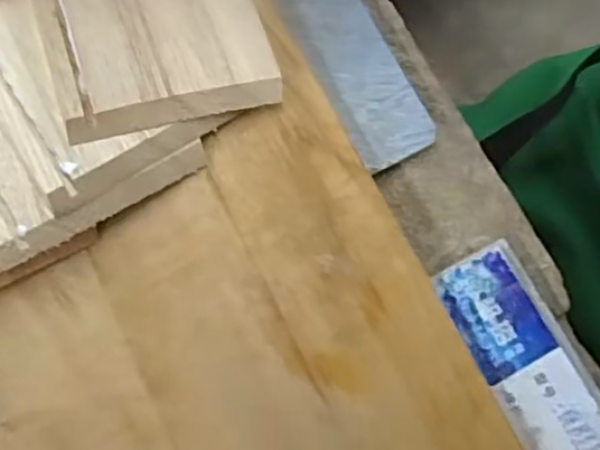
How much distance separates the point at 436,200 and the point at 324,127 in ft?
0.213

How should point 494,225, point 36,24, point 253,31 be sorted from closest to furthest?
1. point 36,24
2. point 253,31
3. point 494,225

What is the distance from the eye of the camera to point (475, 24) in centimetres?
107.2

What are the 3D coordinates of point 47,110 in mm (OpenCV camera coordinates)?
(-101, -46, 272)

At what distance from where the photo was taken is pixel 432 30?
1.056m

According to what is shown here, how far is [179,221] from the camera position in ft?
1.005

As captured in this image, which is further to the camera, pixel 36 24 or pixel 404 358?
pixel 404 358

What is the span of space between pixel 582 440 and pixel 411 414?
7.4cm

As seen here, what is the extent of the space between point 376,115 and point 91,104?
13.1 centimetres

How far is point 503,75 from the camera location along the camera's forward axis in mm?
1053

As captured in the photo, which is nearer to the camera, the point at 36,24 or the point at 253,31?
the point at 36,24

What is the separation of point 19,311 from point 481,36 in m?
0.927

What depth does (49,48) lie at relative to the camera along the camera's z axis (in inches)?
10.74

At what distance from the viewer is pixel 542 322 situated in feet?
1.054

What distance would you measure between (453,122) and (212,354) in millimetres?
154

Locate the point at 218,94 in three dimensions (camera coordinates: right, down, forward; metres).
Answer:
(-0.035, -0.055, 0.291)

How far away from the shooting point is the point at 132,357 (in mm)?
300

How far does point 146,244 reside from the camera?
12.00 inches

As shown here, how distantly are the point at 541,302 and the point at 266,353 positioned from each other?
0.399 feet

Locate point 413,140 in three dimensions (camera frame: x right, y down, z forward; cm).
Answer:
(5.2, -4.0, 32.7)

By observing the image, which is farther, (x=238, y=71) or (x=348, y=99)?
(x=348, y=99)

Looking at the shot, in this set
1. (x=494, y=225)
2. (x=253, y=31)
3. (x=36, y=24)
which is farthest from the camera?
(x=494, y=225)

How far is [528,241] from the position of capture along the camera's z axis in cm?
33.6
